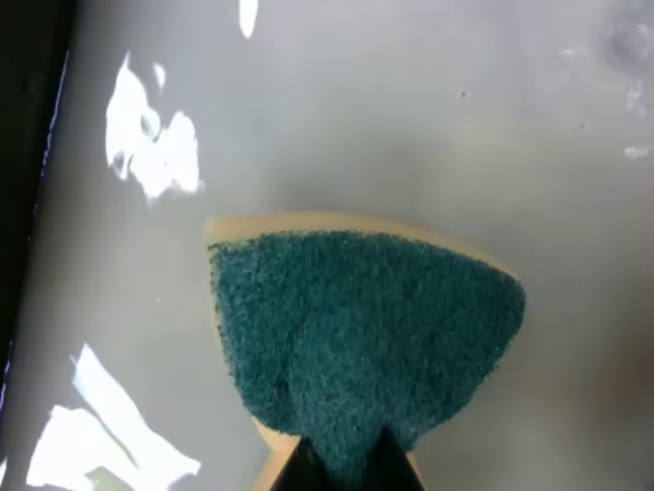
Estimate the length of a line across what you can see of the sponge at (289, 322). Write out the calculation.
Physical span ≈ 5.3 cm
Edge pixels: (210, 268), (437, 423)
Span in pixels = √((437 - 210)² + (423 - 268)²) = 275 px
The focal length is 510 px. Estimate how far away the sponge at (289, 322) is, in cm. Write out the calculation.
Distance = focal length · physical span / span in pixels = 510 · 5.3 / 275 = 9.8 cm
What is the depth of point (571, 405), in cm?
12.8
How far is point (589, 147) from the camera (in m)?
0.12
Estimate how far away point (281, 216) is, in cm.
11.8
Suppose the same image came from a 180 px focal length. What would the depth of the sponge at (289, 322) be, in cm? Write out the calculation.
Distance = focal length · physical span / span in pixels = 180 · 5.3 / 275 = 3.5 cm
